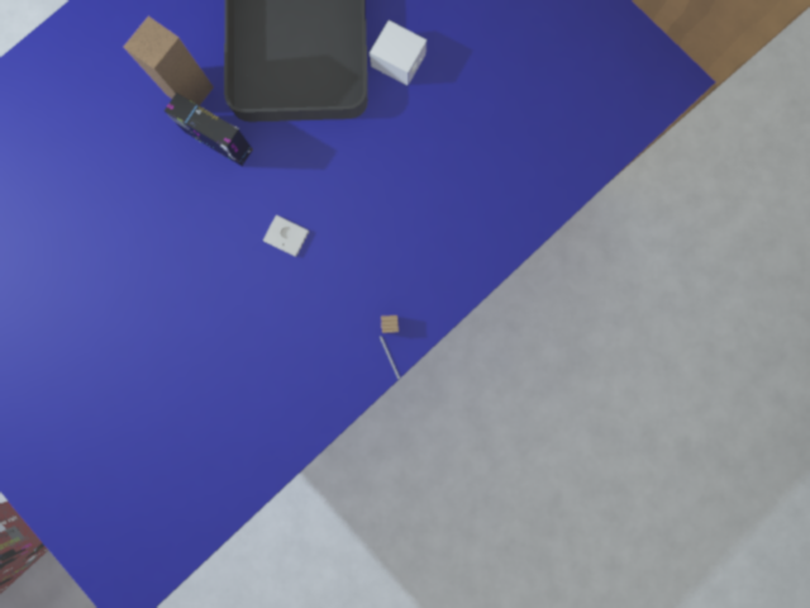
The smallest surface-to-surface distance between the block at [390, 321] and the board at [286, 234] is 19.3 cm.
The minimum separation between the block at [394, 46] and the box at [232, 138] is 27.4 cm.
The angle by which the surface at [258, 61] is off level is 0°.
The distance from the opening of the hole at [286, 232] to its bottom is 0.6 cm.
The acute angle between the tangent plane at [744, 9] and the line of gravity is 0°.
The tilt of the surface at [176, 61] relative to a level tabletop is 90°.
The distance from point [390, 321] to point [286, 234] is 25.1 cm.
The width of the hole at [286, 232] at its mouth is 2.2 cm.
